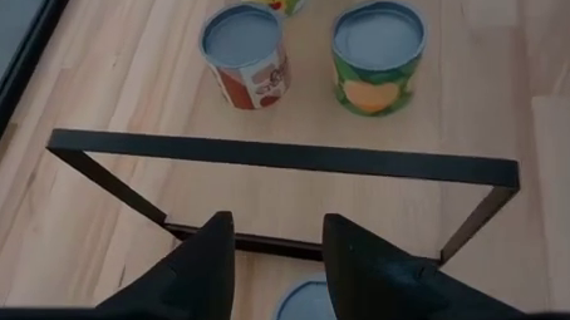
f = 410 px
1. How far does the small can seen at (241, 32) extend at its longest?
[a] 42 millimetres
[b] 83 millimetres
b
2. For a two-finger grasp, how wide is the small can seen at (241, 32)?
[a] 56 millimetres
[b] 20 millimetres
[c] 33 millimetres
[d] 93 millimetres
a
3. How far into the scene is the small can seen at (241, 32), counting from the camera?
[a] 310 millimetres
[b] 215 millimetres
a
